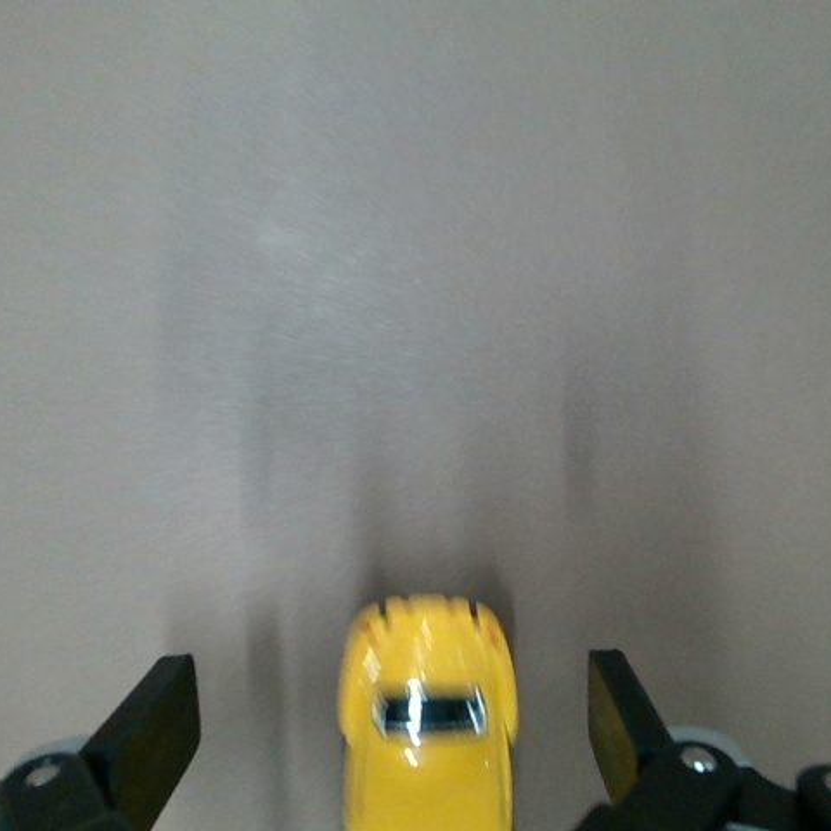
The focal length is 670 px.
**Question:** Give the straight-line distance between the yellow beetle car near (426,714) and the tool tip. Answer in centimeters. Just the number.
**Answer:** 1.7

